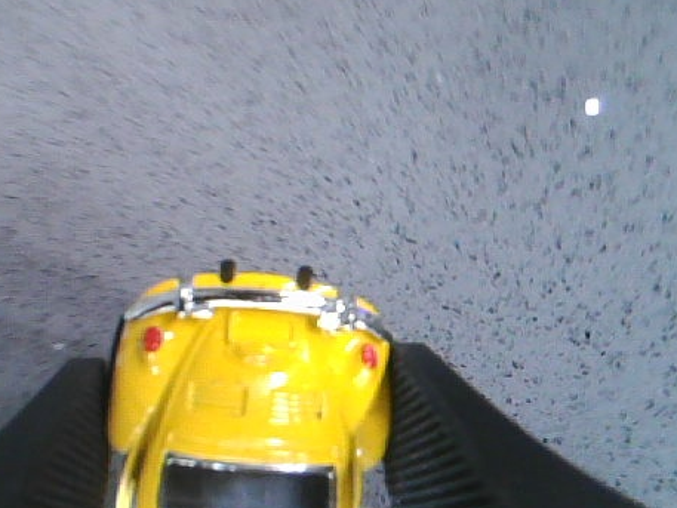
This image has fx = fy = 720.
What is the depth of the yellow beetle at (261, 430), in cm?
11.0
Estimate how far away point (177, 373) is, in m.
0.103
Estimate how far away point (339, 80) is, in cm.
32.4
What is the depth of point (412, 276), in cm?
29.3
